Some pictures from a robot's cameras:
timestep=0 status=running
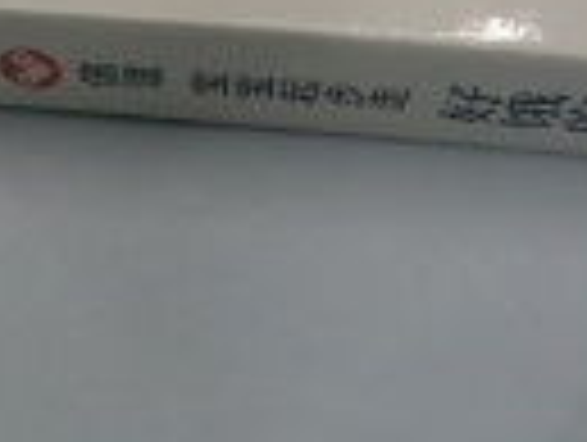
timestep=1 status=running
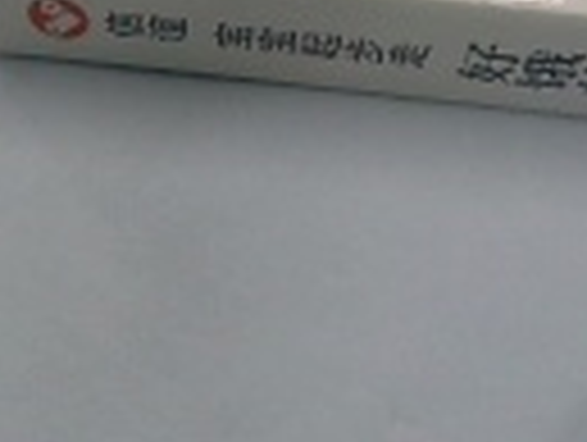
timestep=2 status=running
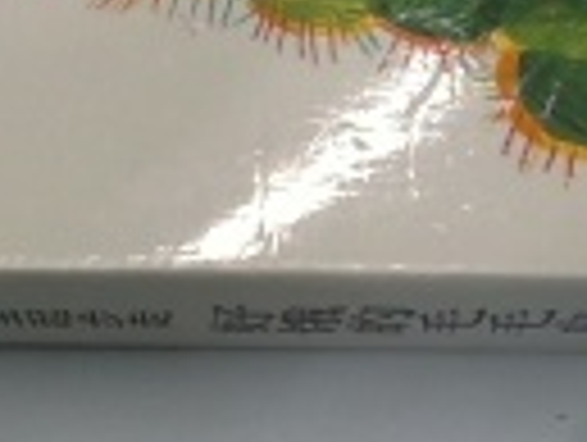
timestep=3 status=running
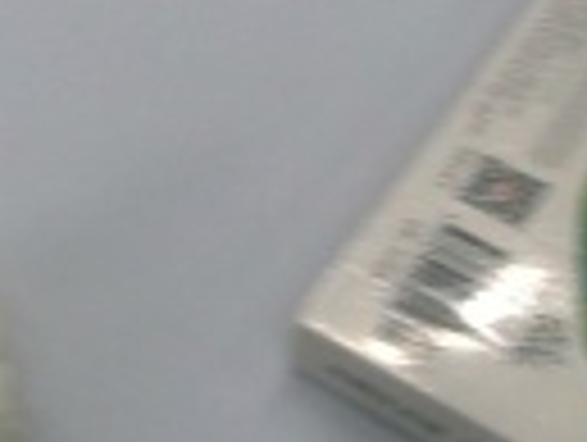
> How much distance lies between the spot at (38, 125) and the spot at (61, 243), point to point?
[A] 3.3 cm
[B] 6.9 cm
[A]
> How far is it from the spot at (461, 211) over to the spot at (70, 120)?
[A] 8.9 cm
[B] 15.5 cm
[A]
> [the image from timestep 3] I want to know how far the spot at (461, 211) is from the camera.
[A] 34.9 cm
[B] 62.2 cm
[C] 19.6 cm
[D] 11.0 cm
[C]
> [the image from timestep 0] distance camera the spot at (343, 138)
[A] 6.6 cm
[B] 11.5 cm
[B]
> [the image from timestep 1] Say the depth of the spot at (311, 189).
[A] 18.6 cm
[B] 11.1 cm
[B]
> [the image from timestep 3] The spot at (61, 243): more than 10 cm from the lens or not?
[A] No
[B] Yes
[B]
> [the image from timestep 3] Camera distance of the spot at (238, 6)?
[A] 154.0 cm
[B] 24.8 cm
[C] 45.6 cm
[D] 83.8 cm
[B]
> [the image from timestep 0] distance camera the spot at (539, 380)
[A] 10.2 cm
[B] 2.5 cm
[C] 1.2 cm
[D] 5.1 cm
[A]
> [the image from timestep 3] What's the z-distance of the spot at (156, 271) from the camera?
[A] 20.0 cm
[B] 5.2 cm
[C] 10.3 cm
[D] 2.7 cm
[A]
